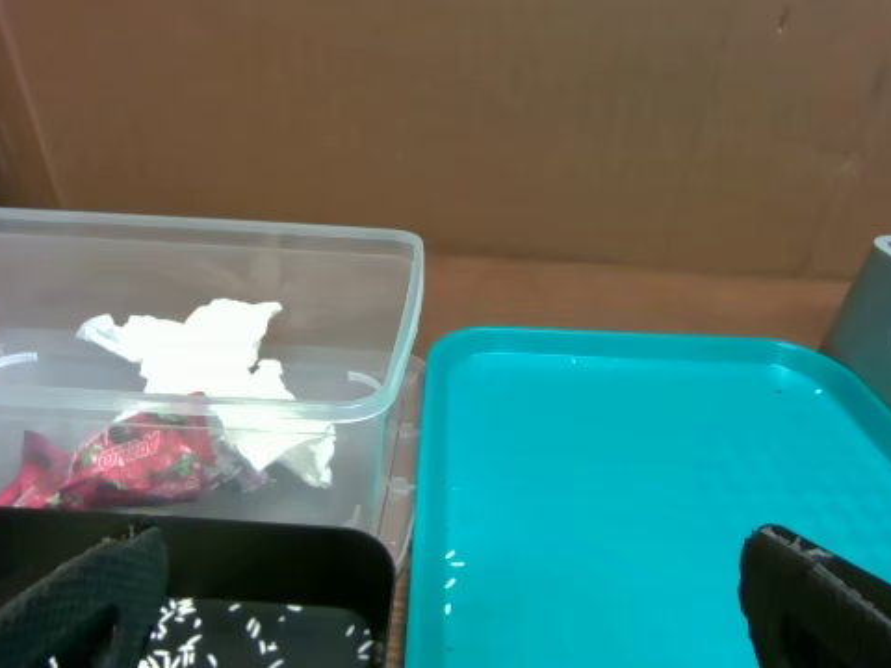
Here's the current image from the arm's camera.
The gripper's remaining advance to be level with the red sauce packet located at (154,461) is 13.1 centimeters.
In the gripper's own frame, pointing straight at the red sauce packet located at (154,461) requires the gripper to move down.
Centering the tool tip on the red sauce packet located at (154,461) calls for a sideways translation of 12.6 centimeters left.
